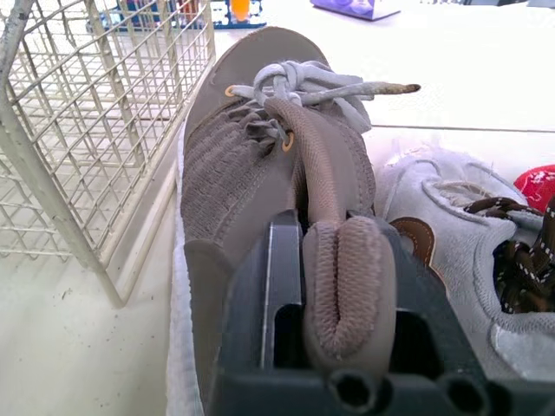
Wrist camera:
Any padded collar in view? yes
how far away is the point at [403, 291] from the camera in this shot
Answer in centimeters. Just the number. 6.0
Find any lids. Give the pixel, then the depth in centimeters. not found
